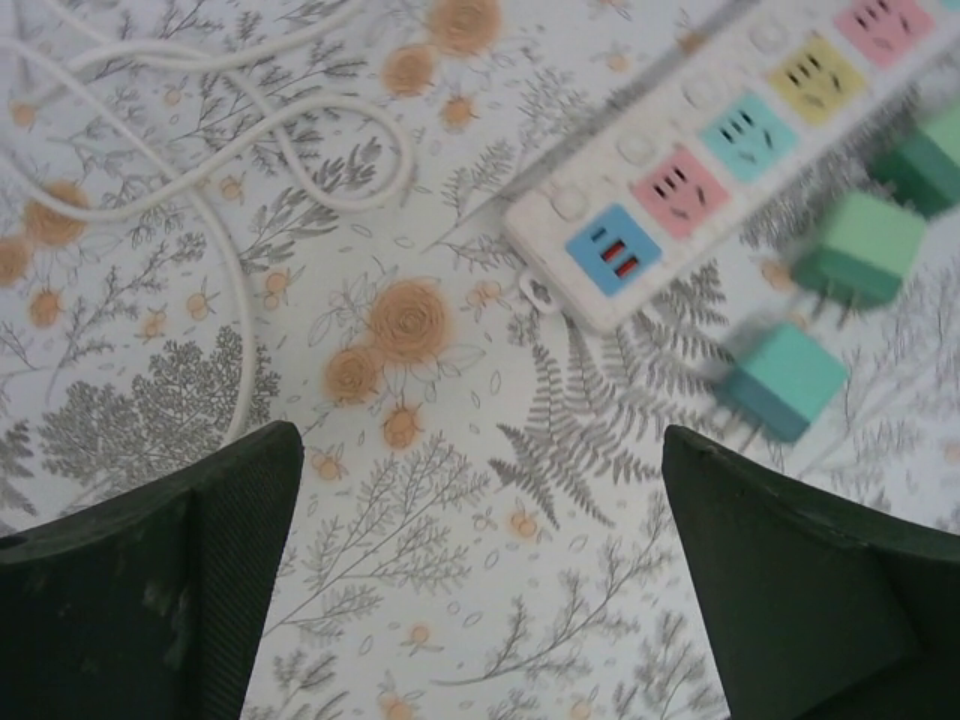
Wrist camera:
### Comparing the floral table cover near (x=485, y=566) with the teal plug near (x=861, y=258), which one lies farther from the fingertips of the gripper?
the teal plug

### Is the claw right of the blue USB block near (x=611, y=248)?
no

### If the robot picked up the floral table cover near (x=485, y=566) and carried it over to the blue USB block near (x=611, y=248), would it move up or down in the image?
up

